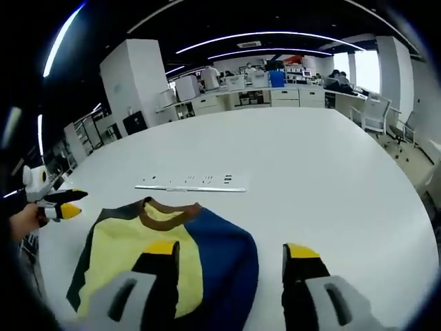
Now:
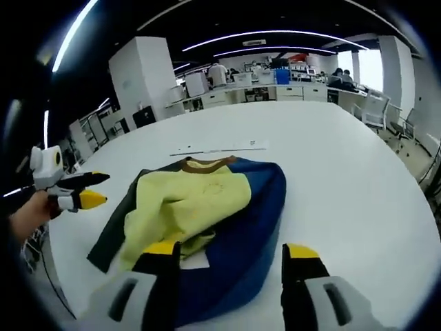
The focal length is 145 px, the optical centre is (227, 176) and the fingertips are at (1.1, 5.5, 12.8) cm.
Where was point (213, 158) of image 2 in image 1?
[175, 203]
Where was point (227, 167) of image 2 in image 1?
[185, 227]
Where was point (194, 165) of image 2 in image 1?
[151, 214]
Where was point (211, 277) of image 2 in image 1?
out of view
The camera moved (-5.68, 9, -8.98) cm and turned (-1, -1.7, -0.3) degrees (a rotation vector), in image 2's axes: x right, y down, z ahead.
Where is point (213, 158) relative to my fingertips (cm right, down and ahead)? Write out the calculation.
Same point in image 1: (175, 203)
Lens distortion: small
Corrected for the turn = (175, 203) rotated by (1, 1.7, 0.3) degrees = (180, 200)
Parallax in y = 200 - 158 = 42 px
Pixels from centre = 200 - 176 = 24 px
Depth = (focal length * move down - pixels from centre * move ahead) / parallax = (145 * 9 - 24 * (-8.98)) / 42 = (1305 - (-215.52)) / 42 = 1520.52 / 42 = 36.2 cm
Right of the camera = (x - centre x) * depth / focal length = (213 - 227) * 36.2 / 145 = -3.5 cm
Down from the camera = (y - centre y) * depth / focal length = (158 - 176) * 36.2 / 145 = -4.5 cm
Offset = (right, down, depth) - fingertips = (-3.5, -4.5, 36.2) - (1.1, 5.5, 12.8) = (-4.6, -10.0, 23.4) cm
Would the fingertips close on that exact spot? no
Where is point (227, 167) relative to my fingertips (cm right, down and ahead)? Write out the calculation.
Same point in image 1: (185, 227)
Lens distortion: small
Corrected for the turn = (185, 227) rotated by (1, 1.7, 0.3) degrees = (190, 224)
Parallax in y = 224 - 167 = 57 px
Pixels from centre = 224 - 176 = 48 px
Depth = (focal length * move down - pixels from centre * move ahead) / parallax = (145 * 9 - 48 * (-8.98)) / 57 = (1305 - (-431.04)) / 57 = 1736.04 / 57 = 30.5 cm
Right of the camera = (x - centre x) * depth / focal length = (227 - 227) * 30.5 / 145 = 0.0 cm
Down from the camera = (y - centre y) * depth / focal length = (167 - 176) * 30.5 / 145 = -1.9 cm
Offset = (right, down, depth) - fingertips = (0.0, -1.9, 30.5) - (1.1, 5.5, 12.8) = (-1.1, -7.4, 17.7) cm
Would the fingertips close on that exact spot? no
